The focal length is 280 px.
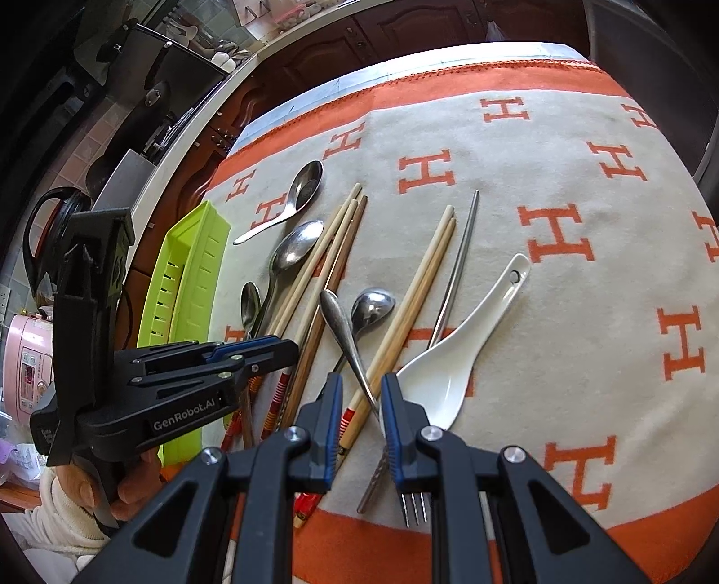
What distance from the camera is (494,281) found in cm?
15.0

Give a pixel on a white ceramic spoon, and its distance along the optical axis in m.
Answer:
(449, 364), 0.140 m

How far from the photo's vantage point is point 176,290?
32.3 centimetres

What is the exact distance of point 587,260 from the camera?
0.407 ft

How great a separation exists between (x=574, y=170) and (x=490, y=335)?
149mm

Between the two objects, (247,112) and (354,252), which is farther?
(247,112)

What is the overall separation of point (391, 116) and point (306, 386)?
280 mm

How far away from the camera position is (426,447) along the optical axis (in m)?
0.074

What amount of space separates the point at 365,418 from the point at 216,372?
89mm

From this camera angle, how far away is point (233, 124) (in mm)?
573

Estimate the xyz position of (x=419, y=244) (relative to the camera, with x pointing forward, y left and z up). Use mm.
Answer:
(182, -40, 44)

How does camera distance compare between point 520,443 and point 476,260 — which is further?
point 476,260

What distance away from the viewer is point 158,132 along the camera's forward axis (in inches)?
21.92

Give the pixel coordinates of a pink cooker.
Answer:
(26,364)

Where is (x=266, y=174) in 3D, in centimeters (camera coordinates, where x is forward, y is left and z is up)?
(31.5, 12.5, 17.7)

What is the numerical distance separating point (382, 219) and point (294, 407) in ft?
0.505

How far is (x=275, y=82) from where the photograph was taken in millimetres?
685

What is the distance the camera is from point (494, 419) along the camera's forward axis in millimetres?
126

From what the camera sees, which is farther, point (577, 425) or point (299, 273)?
point (299, 273)
